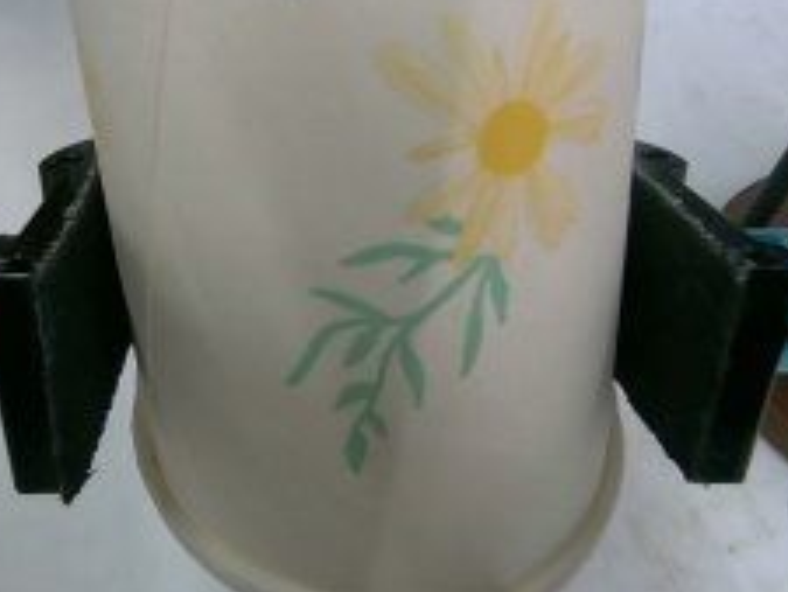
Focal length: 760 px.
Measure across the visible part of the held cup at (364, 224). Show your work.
Actual size ≈ 5.5 cm
Edge pixels: (113, 224), (625, 224)
Size in pixels = 625 − 113 = 512 px
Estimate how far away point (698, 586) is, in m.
0.169
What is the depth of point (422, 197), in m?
0.071
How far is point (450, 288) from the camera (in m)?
0.074
